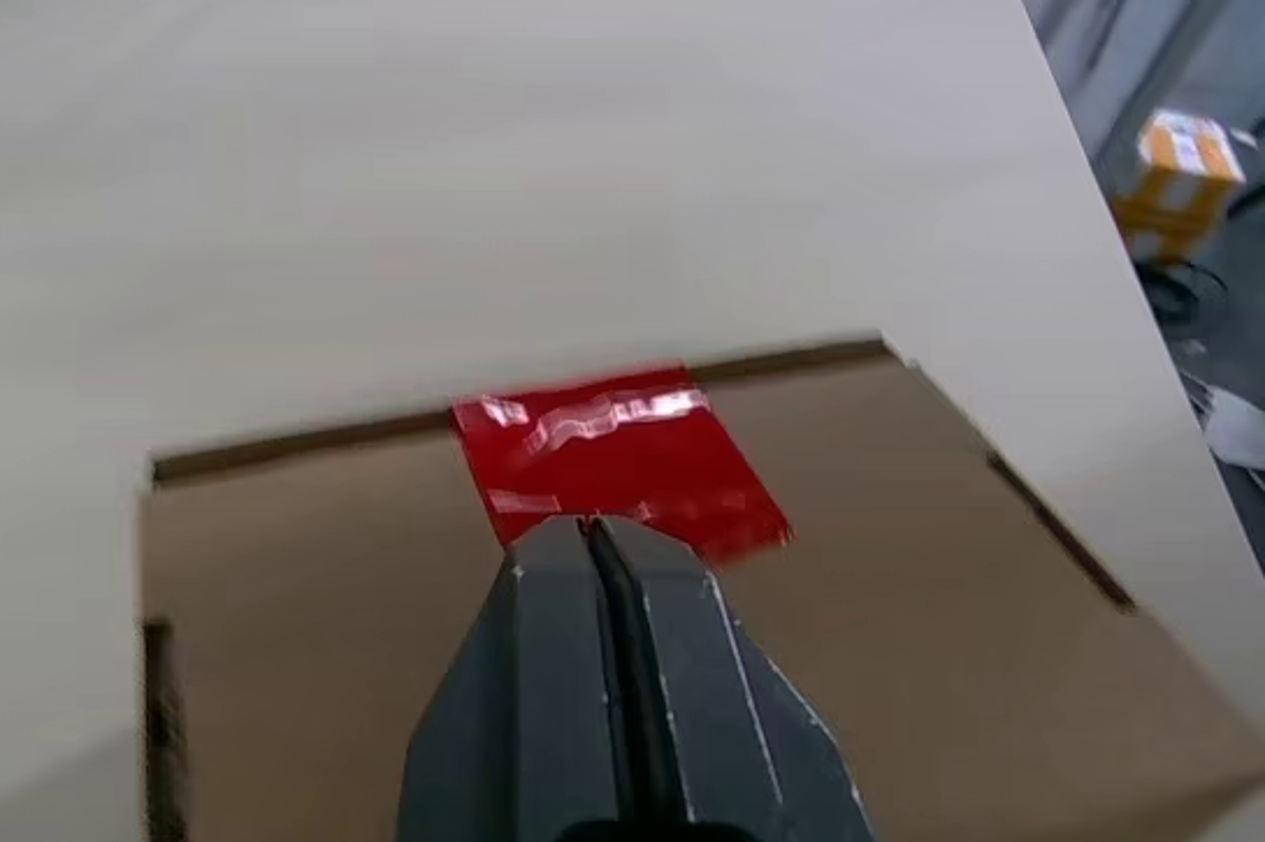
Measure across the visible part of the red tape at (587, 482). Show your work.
Real size ≈ 4.1 cm
Edge pixels: (484, 499), (743, 458)
Size in the image = sqrt((743 - 484)^2 + (499 - 458)^2) = 262 px
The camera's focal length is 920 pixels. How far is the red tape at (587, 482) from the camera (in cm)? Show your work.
Depth = focal length * real size / size in the image = 920 * 4.1 / 262 = 14.4 cm
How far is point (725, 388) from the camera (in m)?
0.157
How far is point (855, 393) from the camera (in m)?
0.156
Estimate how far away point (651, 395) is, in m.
0.157
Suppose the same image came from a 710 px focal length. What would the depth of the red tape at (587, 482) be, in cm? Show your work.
Depth = focal length * real size / size in the image = 710 * 4.1 / 262 = 11.1 cm
